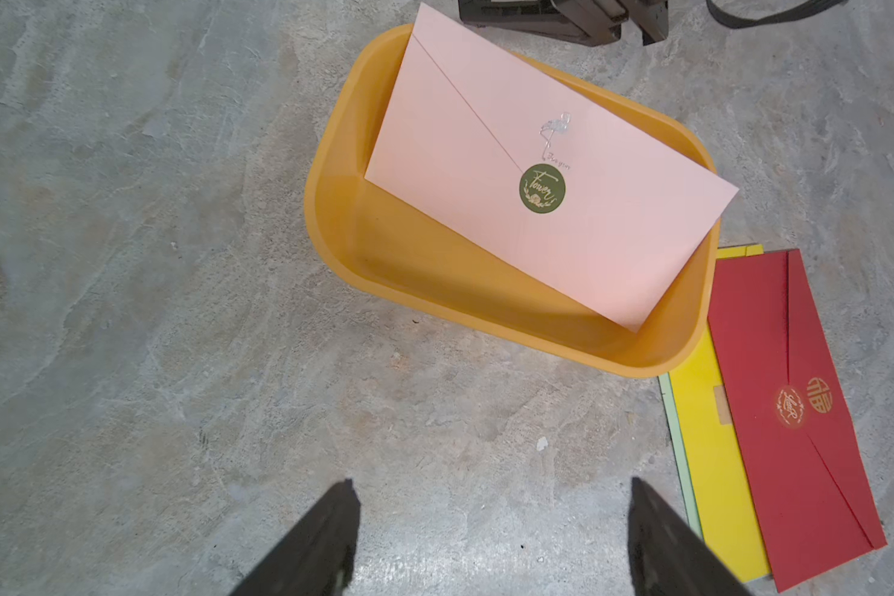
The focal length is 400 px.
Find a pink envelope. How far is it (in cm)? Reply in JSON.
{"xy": [588, 205], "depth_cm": 26.3}
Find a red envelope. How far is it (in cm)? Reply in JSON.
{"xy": [785, 398], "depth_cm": 31.3}
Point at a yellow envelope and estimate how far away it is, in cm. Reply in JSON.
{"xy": [729, 522], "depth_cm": 28.7}
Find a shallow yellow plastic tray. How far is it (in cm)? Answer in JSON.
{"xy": [383, 245], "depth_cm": 27.9}
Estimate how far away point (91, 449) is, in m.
0.227
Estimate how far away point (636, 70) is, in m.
0.343
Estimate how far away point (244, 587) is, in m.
0.064
